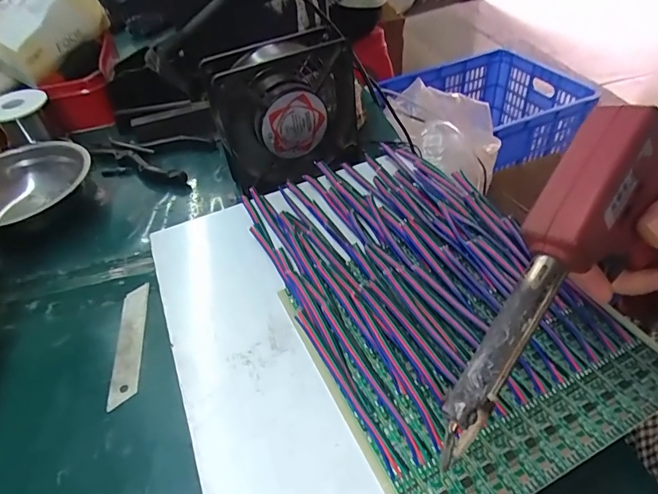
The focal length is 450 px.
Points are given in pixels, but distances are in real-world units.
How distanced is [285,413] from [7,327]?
24.0 centimetres

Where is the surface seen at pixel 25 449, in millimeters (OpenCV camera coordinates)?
(-181, 121, 268)

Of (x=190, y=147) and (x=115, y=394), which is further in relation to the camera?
(x=190, y=147)

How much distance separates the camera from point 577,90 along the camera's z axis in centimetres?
122.5

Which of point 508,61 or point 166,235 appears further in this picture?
point 508,61

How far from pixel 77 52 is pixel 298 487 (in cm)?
61.6

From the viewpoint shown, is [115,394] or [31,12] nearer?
[115,394]

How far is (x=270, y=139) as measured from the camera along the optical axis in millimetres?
385

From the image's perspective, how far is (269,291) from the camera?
289 mm

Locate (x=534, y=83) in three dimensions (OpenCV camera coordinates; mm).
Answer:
(618, -491, 1344)

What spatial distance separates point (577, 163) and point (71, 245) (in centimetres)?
39.0

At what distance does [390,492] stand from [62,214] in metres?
0.39

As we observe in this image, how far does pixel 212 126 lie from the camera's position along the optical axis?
49.2 centimetres

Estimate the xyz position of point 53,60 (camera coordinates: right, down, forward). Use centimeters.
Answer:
(-34.2, -23.2, 55.7)

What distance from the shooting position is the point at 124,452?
0.26 m

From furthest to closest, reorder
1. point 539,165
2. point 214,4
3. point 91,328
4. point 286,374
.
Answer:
point 539,165, point 214,4, point 91,328, point 286,374

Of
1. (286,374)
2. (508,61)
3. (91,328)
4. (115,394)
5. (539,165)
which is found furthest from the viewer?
(508,61)

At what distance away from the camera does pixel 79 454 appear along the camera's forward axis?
263 mm

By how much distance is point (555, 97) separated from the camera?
127.0 centimetres

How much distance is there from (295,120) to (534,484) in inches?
12.17

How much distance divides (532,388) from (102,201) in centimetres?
40.9

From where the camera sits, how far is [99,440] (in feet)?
0.88

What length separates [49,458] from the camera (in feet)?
0.86
